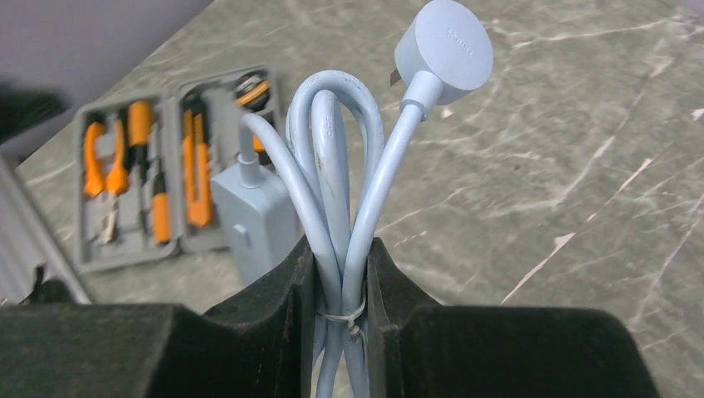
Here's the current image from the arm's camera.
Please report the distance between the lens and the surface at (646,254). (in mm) Somewhere near 345 mm.
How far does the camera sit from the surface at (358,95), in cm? 14 cm, roughly.
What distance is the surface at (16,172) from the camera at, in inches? 18 in from the camera.
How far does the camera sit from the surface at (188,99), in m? 0.42 m or so.
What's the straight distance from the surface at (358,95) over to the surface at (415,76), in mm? About 23 mm apart.
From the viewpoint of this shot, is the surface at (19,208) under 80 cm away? yes
